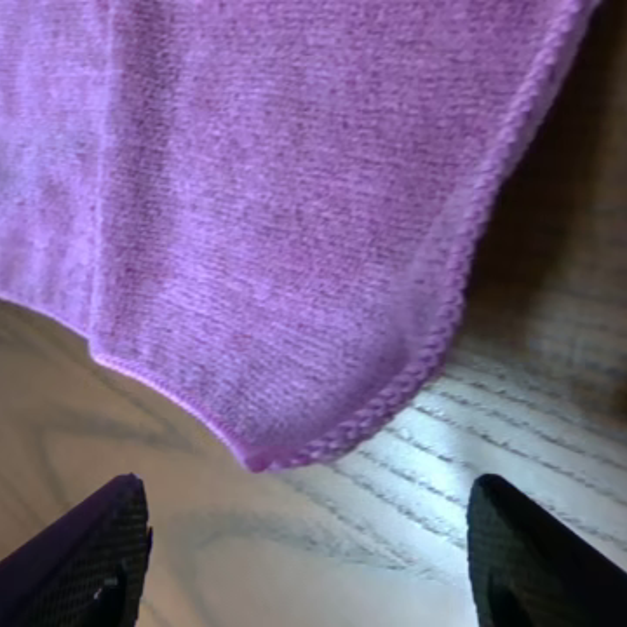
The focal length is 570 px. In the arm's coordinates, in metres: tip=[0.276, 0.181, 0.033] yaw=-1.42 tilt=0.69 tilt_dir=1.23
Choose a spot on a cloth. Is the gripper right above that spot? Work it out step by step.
Cloth: pixel (211, 168)
Spot straight below the gripper: (422, 437)
Error right in the picture ≈ -0.067 m
Error up in the picture ≈ 0.067 m
Picture right, in the arm's axes = (cos(yaw), sin(yaw)) = (cos(-1.42), sin(-1.42)) = (0.150, -0.989)
Picture up, in the arm's axes = (-sin(yaw), cos(yaw)) = (0.989, 0.150)
Move = error right × picture right + error up × picture up = -0.067 × (0.150, -0.989) + 0.067 × (0.989, 0.150) = (0.056, 0.076) m
Goal = tip + move = (0.276, 0.181) + (0.056, 0.076) = (0.332, 0.257) m
Length of the move = √(0.056² + 0.076²) = 0.094 m
Lined up (within 0.02 m)? 0.094 ≥ 0.02, so no
